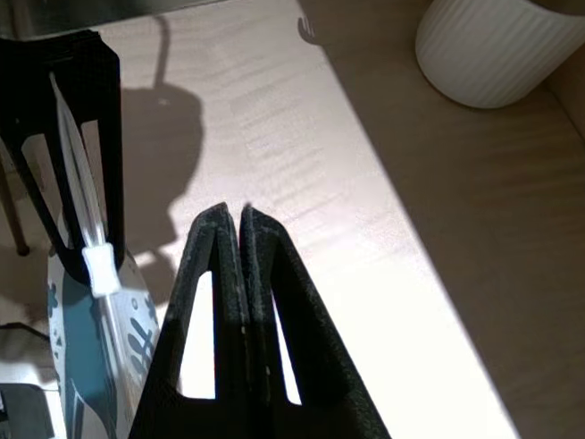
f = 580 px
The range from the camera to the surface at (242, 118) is 392 mm.
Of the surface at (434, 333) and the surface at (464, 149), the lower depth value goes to the surface at (434, 333).
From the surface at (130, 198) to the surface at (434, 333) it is 204 mm.
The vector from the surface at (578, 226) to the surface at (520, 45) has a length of 129 mm.
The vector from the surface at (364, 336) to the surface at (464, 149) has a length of 156 mm.
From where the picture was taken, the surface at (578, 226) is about 420 mm away.
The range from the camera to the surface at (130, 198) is 351 mm.
